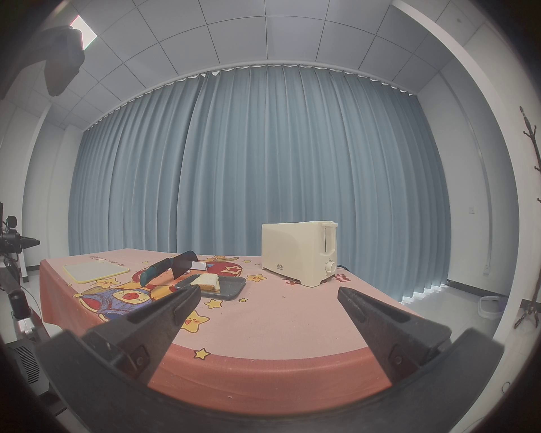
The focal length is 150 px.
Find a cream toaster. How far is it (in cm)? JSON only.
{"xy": [299, 252], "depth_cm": 35.5}
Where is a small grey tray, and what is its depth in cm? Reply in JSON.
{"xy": [230, 287], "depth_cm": 32.3}
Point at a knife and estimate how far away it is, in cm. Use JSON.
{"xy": [167, 267], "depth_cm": 31.3}
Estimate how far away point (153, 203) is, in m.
1.247
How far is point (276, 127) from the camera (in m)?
1.235
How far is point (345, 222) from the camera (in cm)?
116.6
